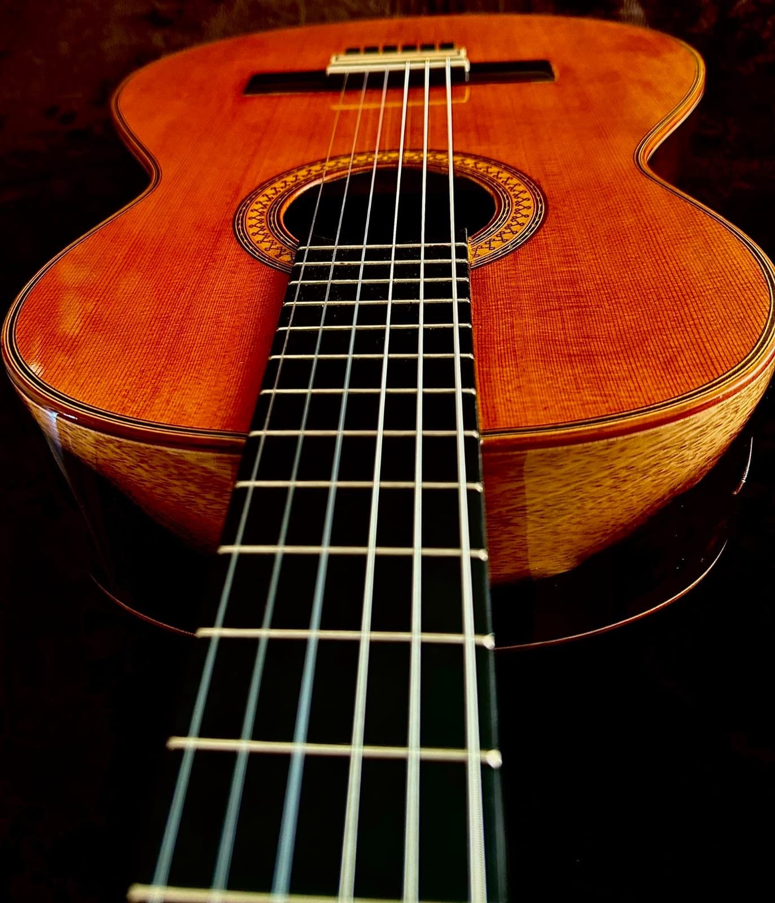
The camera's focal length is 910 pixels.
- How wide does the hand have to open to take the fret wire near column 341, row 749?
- I'd estimate 0.2 cm.
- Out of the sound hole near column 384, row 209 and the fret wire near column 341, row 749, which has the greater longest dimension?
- The sound hole is physically larger.
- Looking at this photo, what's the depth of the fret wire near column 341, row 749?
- Depth: 15.6 cm.
